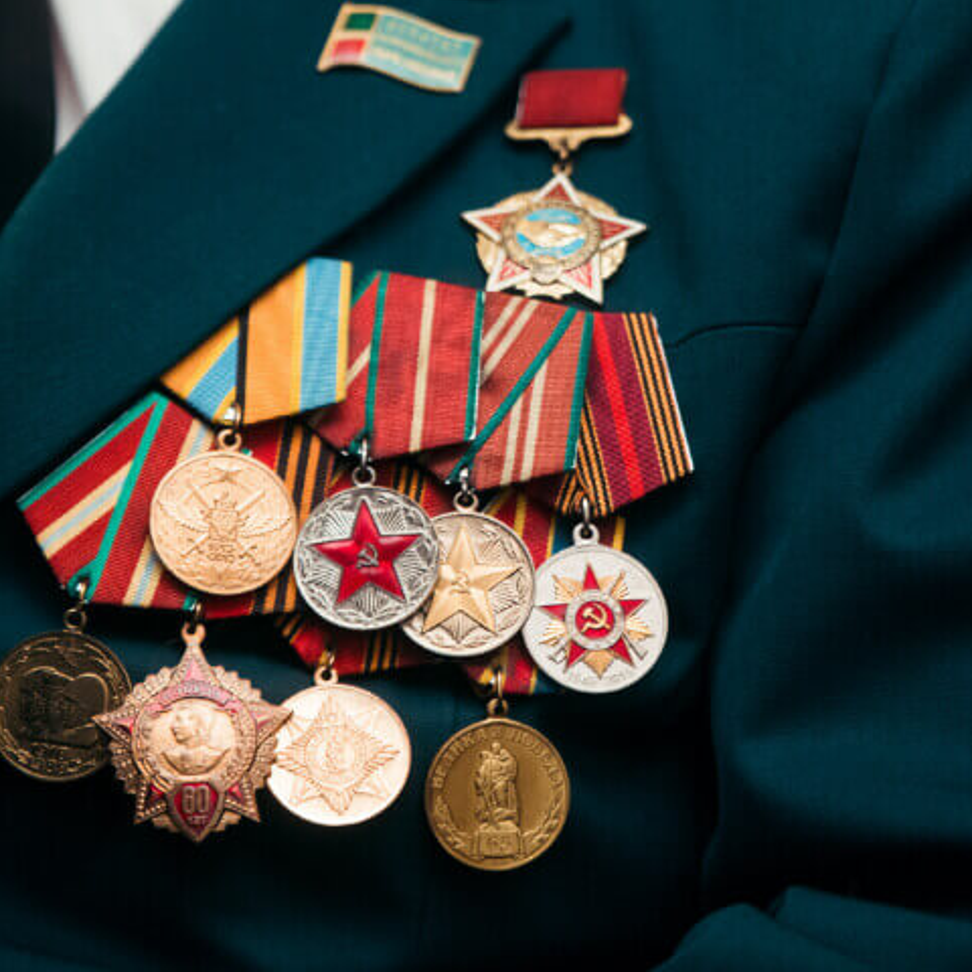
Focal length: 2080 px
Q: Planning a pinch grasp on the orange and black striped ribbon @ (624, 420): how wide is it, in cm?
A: 2.3
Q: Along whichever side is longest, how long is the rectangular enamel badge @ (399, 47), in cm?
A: 3.4
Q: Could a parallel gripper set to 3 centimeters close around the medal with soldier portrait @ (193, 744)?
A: no
